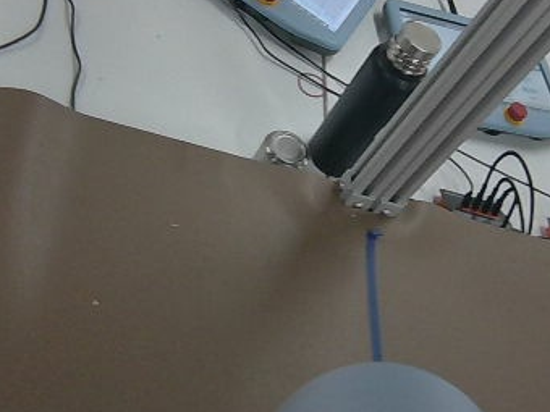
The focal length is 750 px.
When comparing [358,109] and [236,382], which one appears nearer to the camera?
[236,382]

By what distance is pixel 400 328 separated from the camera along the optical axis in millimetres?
726

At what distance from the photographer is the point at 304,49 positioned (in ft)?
3.428

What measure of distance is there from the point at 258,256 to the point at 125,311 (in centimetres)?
13.7

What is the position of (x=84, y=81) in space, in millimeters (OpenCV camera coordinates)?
(-217, -143, 869)

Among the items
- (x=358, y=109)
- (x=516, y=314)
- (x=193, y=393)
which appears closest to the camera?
(x=193, y=393)

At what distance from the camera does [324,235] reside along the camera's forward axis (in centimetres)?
75.1

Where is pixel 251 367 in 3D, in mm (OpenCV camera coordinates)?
(-19, 137, 647)

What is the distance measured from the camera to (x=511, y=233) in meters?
0.855

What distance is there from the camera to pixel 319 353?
679 mm

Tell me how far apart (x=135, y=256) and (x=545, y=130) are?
2.370 ft

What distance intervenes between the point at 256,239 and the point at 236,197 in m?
0.048

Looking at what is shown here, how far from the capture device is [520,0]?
0.552m

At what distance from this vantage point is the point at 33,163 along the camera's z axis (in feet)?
2.192

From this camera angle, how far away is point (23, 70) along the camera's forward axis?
843mm

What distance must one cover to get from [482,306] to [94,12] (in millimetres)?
578

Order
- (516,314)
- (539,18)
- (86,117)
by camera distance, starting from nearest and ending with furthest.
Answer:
1. (539,18)
2. (86,117)
3. (516,314)

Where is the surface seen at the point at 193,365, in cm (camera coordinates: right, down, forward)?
(-6.6, 13.1, 62.8)

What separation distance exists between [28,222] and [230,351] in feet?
0.657

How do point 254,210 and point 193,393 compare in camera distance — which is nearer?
point 193,393

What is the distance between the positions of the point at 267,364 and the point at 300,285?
0.087 m

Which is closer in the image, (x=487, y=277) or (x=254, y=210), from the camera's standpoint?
(x=254, y=210)

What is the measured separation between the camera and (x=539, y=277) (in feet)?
2.745
